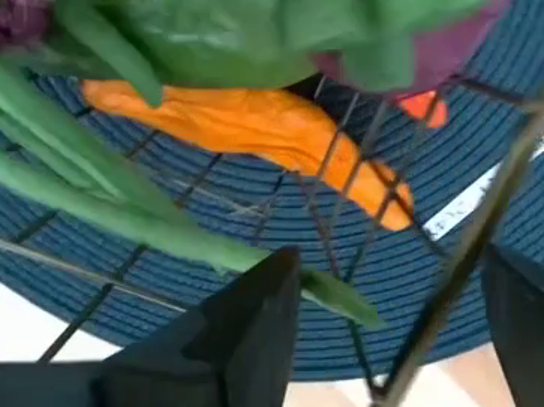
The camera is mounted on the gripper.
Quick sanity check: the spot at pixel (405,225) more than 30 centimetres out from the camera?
No
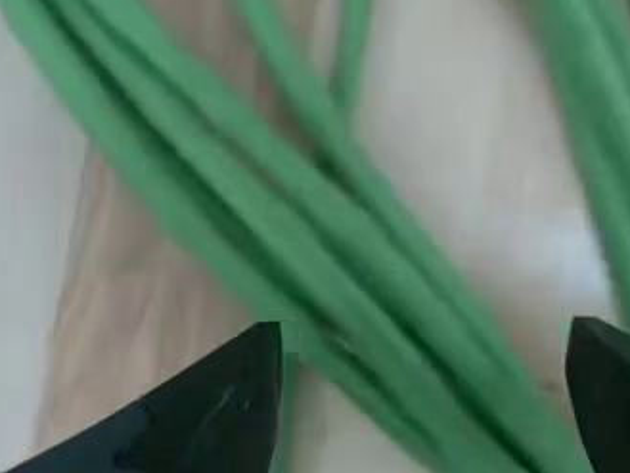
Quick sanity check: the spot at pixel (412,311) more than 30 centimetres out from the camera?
No
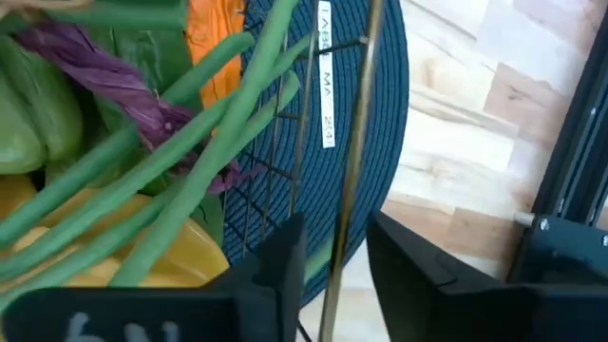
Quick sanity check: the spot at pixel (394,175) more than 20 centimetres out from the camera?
Yes
